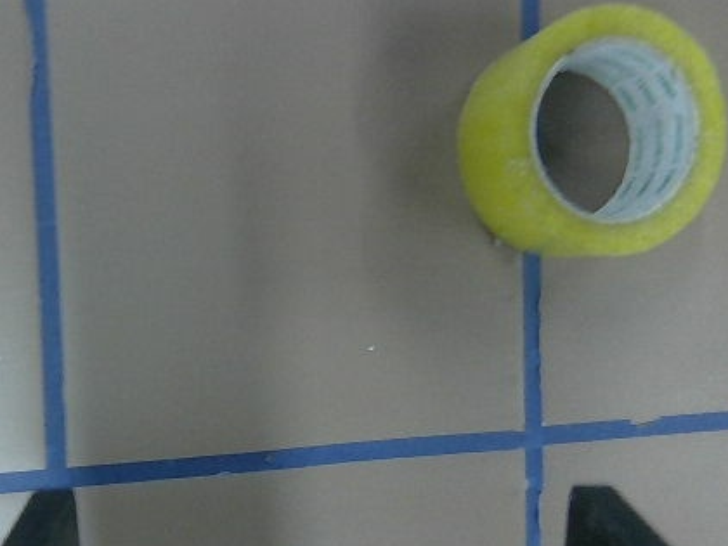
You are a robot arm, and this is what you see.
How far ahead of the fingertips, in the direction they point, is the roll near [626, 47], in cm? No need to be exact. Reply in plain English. Measured along the approach axis, the fingertips are short of the roll near [626, 47] by 24 cm.
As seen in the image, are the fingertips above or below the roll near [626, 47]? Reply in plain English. The fingertips appear below the roll near [626, 47] in the image.
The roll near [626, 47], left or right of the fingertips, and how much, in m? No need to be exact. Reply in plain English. The off-center distance of the roll near [626, 47] from the gripper centerline is 0.15 m right.
